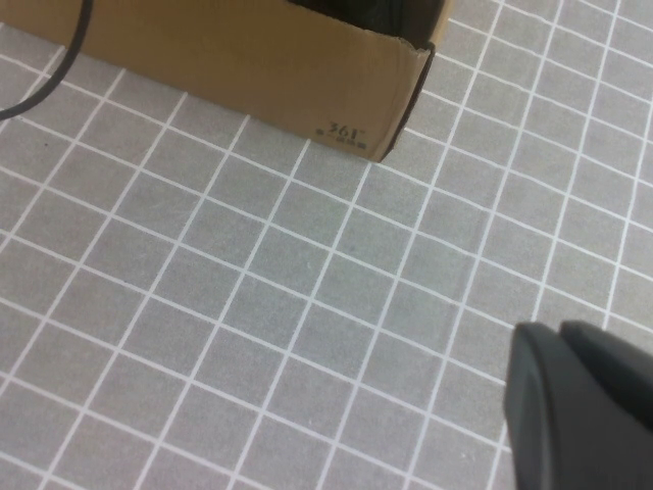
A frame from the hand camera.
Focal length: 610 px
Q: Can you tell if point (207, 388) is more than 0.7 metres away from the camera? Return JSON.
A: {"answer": false}
